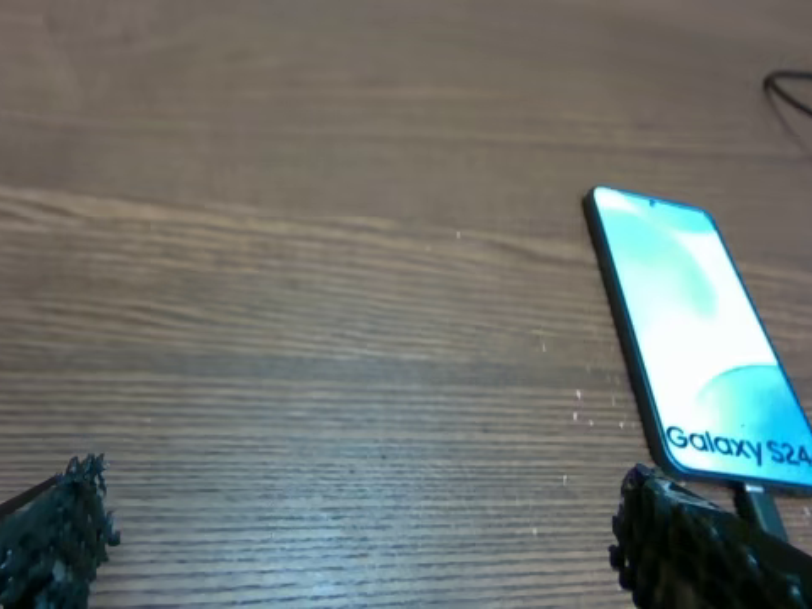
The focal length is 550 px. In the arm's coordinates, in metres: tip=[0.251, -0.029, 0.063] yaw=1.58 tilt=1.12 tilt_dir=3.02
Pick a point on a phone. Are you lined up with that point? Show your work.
Phone: pixel (729, 432)
Going straight down, the gripper lands at: (295, 583)
Error right in the picture ~ 0.166 m
Error up in the picture ~ 0.060 m
Picture right, in the arm's axes = (cos(yaw), sin(yaw)) = (cos(1.58), sin(1.58)) = (-0.009, 1.000)
Picture up, in the arm's axes = (-sin(yaw), cos(yaw)) = (-1.000, -0.009)
Move = error right * picture right + error up * picture up = 0.166 * (-0.009, 1.000) + 0.060 * (-1.000, -0.009) = (-0.061, 0.165) m
New position = tip + move = (0.251, -0.029) + (-0.061, 0.165) = (0.190, 0.136) m
Distance to move = sqrt((-0.061)**2 + 0.165**2) = 0.176 m
Lined up (within 0.02 m)? 0.176 >= 0.02, so no
